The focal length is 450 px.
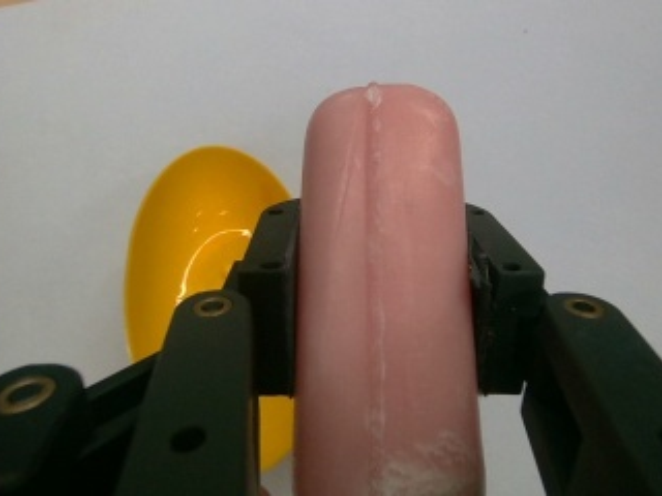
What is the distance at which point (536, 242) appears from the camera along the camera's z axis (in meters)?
0.244

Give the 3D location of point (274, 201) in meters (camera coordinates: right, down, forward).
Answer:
(-0.024, -0.020, 0.195)

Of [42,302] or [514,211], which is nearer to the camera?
[42,302]

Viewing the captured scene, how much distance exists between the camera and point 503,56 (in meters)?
0.302

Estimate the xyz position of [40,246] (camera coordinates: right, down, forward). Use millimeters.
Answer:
(-145, -1, 228)

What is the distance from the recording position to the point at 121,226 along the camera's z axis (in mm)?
235

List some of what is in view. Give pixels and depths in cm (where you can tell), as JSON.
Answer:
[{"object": "pink sausage", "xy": [383, 259]}, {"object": "yellow dish", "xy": [189, 249], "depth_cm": 19.8}]

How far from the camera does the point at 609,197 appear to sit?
0.849 feet

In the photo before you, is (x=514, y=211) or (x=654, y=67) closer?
(x=514, y=211)

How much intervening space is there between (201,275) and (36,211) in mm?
106

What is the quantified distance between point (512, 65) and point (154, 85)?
232 millimetres

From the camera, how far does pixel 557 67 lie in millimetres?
301

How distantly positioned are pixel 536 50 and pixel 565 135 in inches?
2.87

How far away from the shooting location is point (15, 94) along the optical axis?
264 mm

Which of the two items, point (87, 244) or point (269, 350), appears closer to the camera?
point (269, 350)

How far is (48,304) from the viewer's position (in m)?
0.216

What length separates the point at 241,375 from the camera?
0.062 metres
